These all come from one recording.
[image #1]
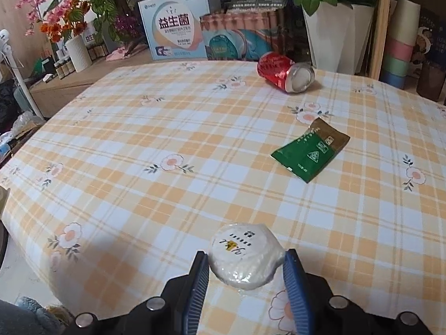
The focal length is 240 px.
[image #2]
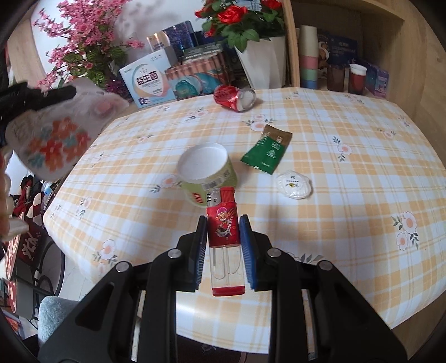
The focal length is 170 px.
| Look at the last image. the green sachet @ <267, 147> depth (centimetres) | 27 |
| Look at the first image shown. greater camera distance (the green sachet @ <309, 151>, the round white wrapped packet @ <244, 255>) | green sachet |
